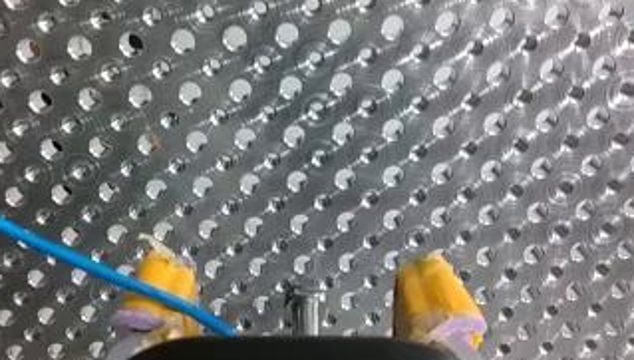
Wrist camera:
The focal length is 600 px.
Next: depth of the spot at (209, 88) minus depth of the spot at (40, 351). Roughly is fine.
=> around -2 in
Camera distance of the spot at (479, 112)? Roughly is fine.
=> around 9 in
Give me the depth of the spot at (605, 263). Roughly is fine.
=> around 11 in
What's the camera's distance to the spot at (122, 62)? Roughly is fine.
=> around 9 in
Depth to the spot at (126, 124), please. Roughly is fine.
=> around 9 in
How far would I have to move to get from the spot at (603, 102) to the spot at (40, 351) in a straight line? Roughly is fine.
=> around 11 in
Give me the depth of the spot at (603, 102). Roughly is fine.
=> around 9 in
